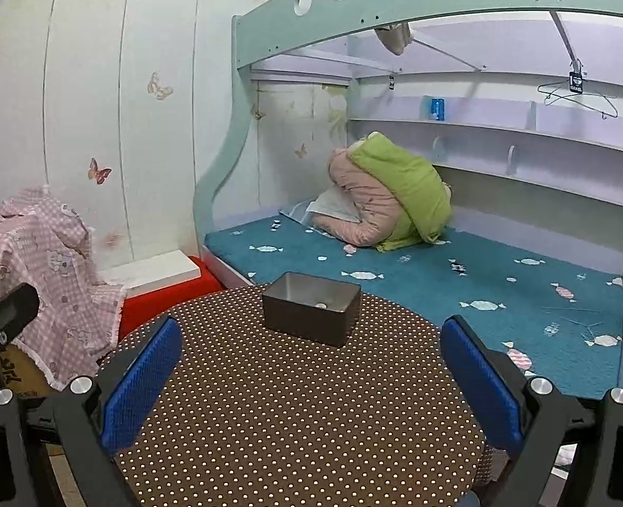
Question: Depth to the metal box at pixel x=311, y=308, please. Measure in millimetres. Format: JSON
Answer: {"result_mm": 487}

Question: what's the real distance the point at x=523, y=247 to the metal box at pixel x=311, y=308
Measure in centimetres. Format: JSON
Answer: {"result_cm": 151.4}

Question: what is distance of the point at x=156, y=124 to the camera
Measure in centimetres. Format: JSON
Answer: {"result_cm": 139.3}

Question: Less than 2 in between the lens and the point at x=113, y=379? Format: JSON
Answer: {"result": false}

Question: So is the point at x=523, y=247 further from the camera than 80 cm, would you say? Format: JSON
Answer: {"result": true}

